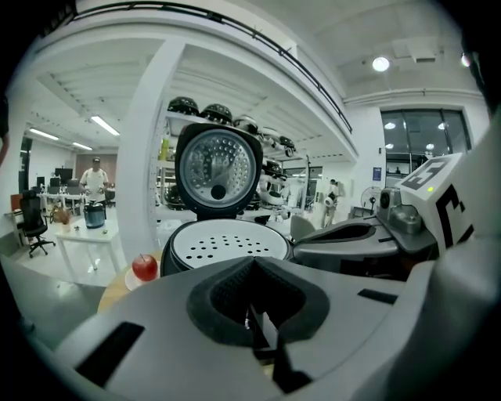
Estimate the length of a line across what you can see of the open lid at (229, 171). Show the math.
Real span ≈ 25.7 cm
Edges: (174, 171), (261, 171)
Span in pixels = 261 − 174 = 87 px
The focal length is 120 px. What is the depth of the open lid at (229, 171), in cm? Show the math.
Distance = focal length × real span ÷ span in pixels = 120 × 25.7 ÷ 87 = 35.4 cm
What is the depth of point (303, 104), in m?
1.414
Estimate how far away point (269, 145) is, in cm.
125.1
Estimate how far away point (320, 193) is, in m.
4.089
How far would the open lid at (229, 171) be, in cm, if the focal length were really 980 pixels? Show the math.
Distance = focal length × real span ÷ span in pixels = 980 × 25.7 ÷ 87 = 289.5 cm
